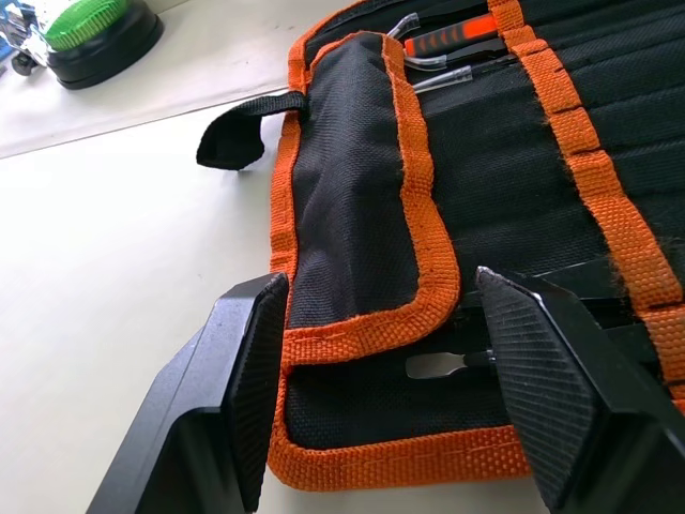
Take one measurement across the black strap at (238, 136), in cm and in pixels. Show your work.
True size ≈ 5.6 cm
Endpoints: (199, 163), (303, 94)
Size in pixels = √((303 − 199)² + (163 − 94)²) = 125 px
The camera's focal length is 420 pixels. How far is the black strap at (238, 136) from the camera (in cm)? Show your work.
Depth = focal length × true size ÷ size in pixels = 420 × 5.6 ÷ 125 = 18.8 cm
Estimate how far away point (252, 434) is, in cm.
6.9
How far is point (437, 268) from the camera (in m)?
0.117
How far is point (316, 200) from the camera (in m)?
0.145
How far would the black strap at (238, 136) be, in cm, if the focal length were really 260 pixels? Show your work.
Depth = focal length × true size ÷ size in pixels = 260 × 5.6 ÷ 125 = 11.6 cm
